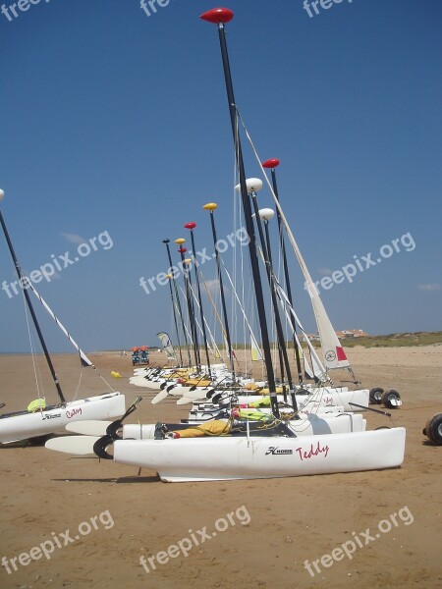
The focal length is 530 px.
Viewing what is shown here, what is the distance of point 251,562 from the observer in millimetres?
5340

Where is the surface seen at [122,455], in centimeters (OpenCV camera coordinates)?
(-154, 250, 819)

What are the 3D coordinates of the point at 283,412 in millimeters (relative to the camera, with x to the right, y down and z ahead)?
(1275, 2419, 10734)

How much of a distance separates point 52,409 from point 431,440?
27.3 ft

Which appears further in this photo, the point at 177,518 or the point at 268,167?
the point at 268,167

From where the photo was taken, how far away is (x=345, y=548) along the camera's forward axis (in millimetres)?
5582

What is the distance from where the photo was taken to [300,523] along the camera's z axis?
6.27m

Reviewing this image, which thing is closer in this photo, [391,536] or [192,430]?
[391,536]

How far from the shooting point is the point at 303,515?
21.5 ft

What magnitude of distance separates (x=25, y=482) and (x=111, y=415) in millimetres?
4237

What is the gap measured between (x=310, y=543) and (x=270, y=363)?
4438 millimetres

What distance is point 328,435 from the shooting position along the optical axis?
844 cm

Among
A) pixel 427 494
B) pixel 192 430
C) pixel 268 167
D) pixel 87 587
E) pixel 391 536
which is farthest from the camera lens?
pixel 268 167

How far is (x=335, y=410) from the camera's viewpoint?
12055 mm

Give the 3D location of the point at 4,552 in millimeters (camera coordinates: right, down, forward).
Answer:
(-2409, 2867, 5840)

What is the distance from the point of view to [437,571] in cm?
498

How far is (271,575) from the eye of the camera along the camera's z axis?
5035 millimetres

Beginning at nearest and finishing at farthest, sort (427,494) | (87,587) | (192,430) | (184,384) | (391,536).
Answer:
(87,587) → (391,536) → (427,494) → (192,430) → (184,384)

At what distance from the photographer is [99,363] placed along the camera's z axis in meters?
56.6

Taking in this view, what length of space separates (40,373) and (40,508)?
34.8 metres

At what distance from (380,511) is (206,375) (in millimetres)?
16358

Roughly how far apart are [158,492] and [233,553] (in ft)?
8.33

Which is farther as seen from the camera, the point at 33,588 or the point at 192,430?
the point at 192,430
